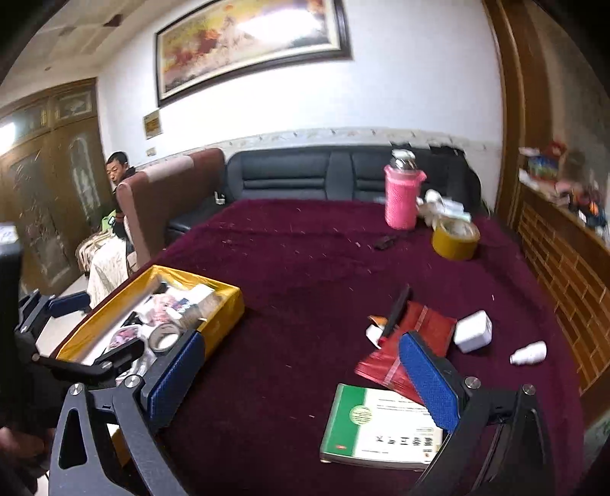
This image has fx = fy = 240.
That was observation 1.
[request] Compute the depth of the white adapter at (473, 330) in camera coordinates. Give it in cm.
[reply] 22.3 cm, roughly.
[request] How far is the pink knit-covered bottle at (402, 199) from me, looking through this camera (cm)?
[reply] It's 48.8 cm away.
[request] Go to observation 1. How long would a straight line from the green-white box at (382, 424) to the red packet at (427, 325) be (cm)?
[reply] Approximately 14.9 cm.
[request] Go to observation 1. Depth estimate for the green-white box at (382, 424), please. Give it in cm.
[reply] I'd estimate 15.3 cm.
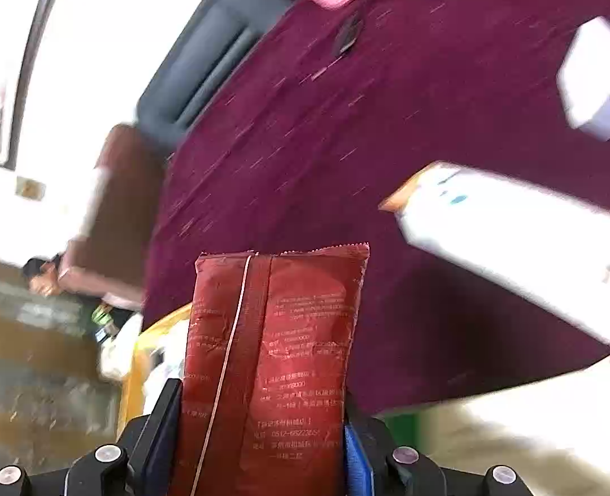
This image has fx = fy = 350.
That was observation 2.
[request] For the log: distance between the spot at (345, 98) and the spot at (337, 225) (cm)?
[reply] 13.1 cm or so.
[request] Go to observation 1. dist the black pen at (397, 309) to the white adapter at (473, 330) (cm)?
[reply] The distance is about 11.1 cm.
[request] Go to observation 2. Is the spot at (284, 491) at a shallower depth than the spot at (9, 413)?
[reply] yes
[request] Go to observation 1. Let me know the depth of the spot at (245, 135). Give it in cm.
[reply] I'd say 171.8 cm.
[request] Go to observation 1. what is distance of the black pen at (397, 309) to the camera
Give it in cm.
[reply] I'd estimate 29.5 cm.
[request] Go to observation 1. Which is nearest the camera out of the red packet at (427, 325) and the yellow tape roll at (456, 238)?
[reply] The red packet sits closer.
